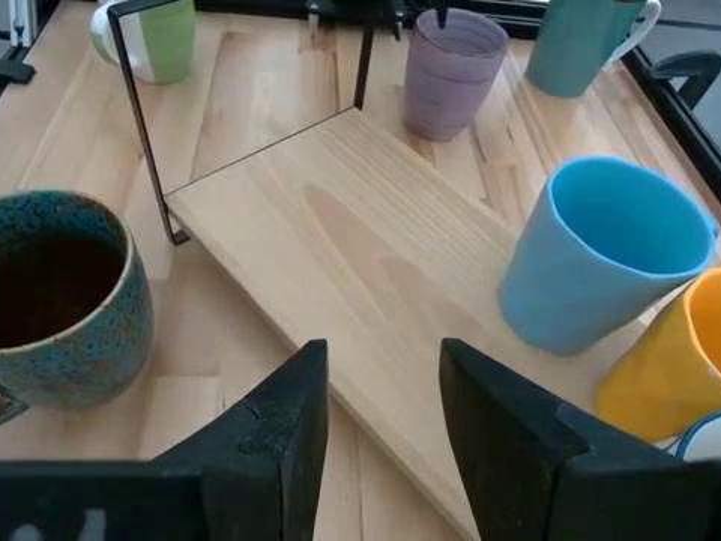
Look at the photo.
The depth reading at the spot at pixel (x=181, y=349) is 325 millimetres.
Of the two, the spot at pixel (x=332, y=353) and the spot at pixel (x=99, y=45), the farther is the spot at pixel (x=99, y=45).
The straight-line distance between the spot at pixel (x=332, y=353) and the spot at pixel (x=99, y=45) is 398 millimetres.
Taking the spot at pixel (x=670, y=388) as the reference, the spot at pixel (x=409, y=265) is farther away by 111 millimetres.
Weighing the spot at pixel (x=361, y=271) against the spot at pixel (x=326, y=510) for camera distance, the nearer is the spot at pixel (x=326, y=510).
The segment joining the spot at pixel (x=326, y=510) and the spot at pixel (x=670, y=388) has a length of 191 millimetres.
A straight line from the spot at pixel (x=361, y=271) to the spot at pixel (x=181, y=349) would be 134 millimetres long.
